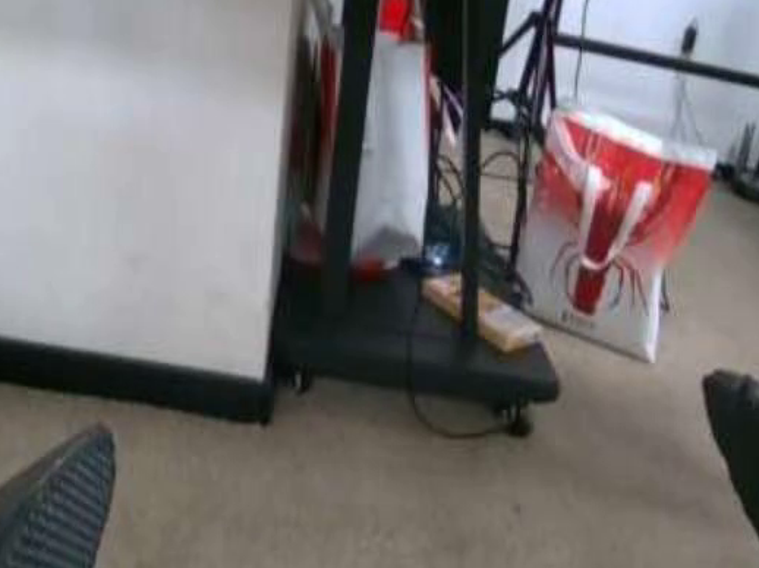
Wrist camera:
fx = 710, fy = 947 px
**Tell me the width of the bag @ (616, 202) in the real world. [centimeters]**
Best guess: 25.7 cm.

